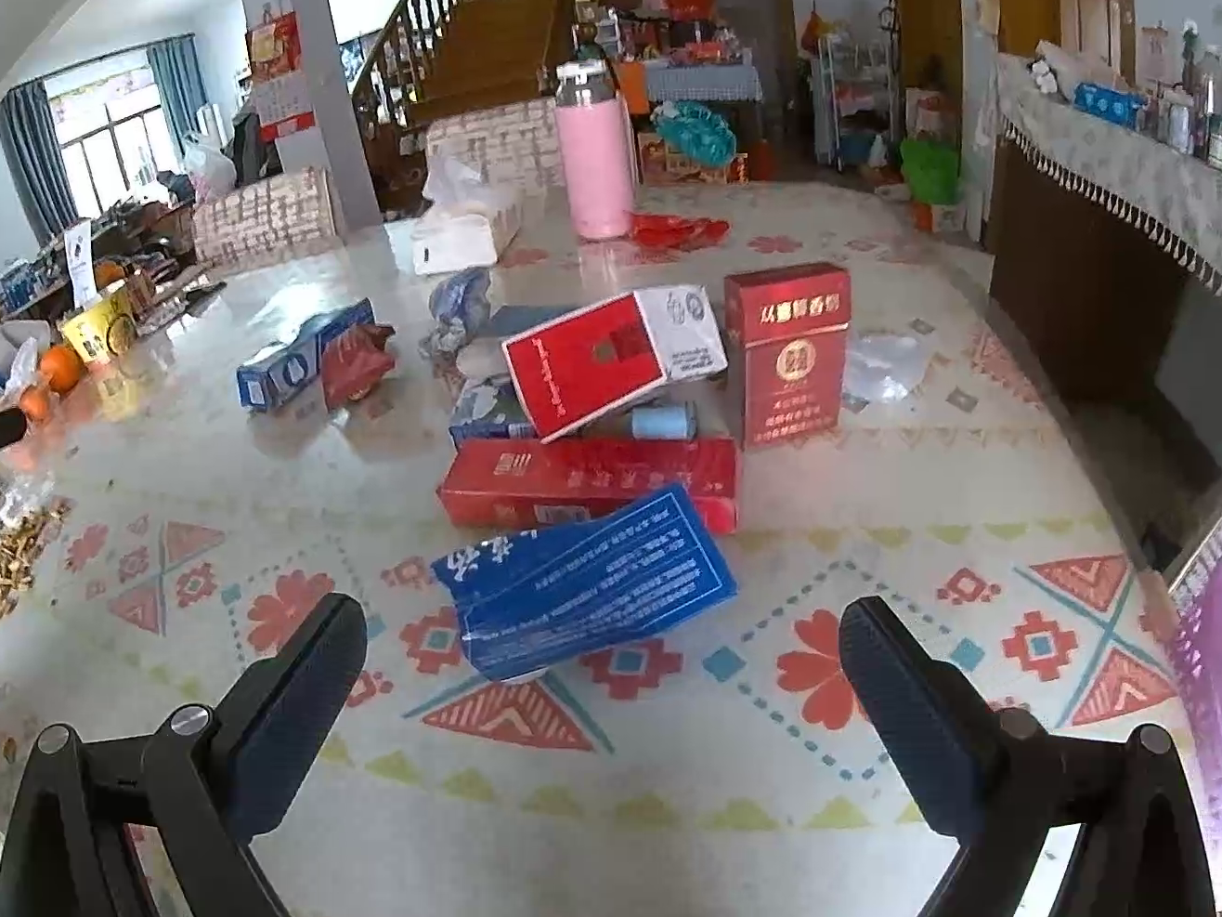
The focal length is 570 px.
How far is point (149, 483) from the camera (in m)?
0.34
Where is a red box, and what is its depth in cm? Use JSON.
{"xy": [791, 313], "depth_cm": 23.7}
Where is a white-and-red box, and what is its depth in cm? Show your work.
Pixel: (595, 360)
Endpoints: (517, 394), (713, 314)
Span in the image = sqrt((713 - 517)**2 + (394 - 314)**2) = 212 px
True span ~ 9.7 cm
Depth = focal length * true span / span in the image = 570 * 9.7 / 212 = 26.1 cm
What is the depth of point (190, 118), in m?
4.83
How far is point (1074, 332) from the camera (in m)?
1.15
